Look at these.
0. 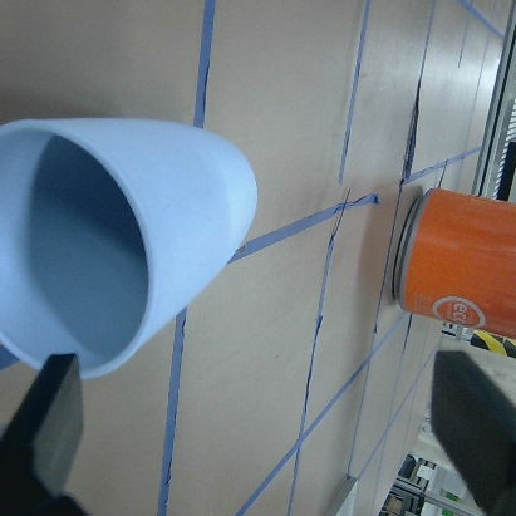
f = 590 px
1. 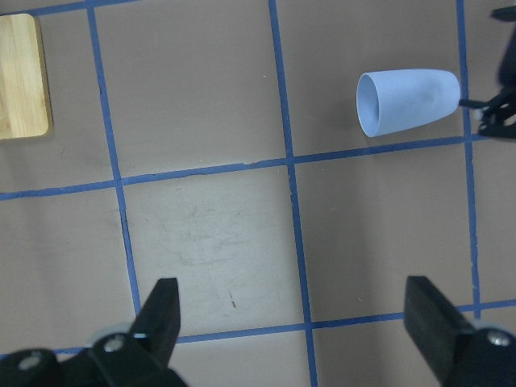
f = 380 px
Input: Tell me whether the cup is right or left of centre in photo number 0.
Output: left
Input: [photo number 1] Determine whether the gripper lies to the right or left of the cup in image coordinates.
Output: left
